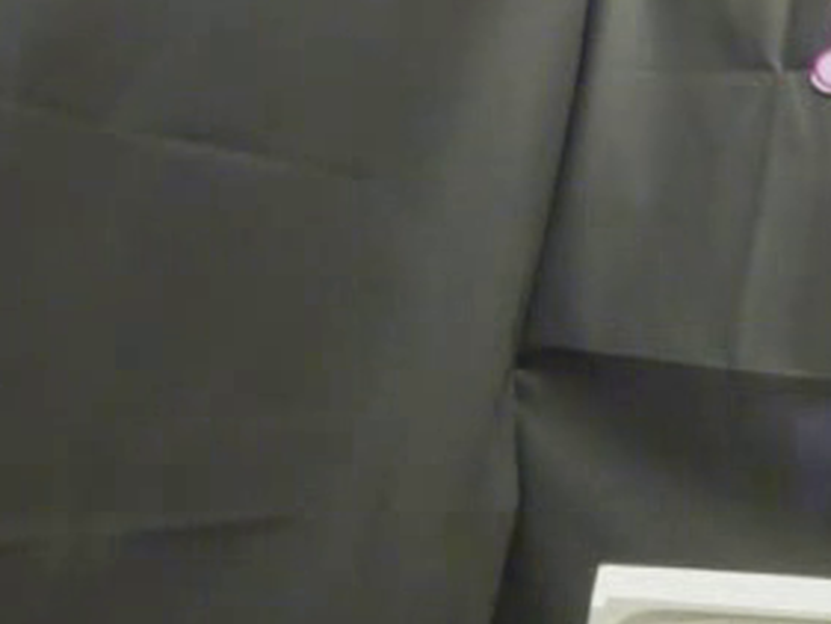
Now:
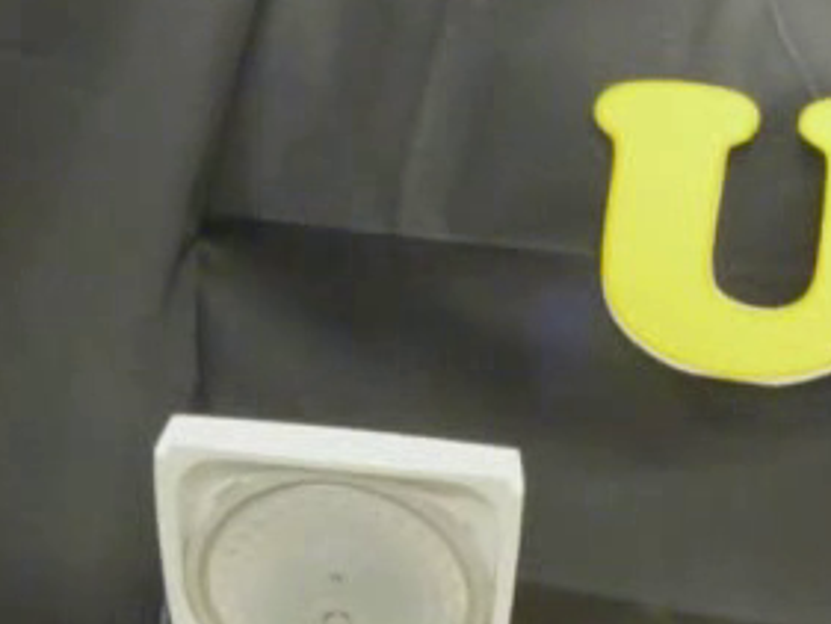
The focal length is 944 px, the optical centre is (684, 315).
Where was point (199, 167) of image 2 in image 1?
[521, 295]
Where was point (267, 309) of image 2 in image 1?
[590, 437]
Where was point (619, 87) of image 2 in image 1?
out of view
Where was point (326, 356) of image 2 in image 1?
[660, 484]
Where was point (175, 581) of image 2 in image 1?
out of view
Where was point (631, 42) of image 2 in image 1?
out of view
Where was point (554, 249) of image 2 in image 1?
out of view
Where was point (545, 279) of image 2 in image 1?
out of view
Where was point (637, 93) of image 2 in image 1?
out of view
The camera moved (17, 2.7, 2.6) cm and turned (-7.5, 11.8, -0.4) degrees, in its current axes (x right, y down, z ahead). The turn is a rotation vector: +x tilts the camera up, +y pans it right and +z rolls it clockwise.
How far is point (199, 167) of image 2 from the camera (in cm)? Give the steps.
Same point in image 1: (521, 295)
Lens distortion: too large to triangulate
Estimated depth: about 111.1 cm
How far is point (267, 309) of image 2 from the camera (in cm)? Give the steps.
Same point in image 1: (590, 437)
Lens distortion: too large to triangulate
Estimated depth: about 110.0 cm
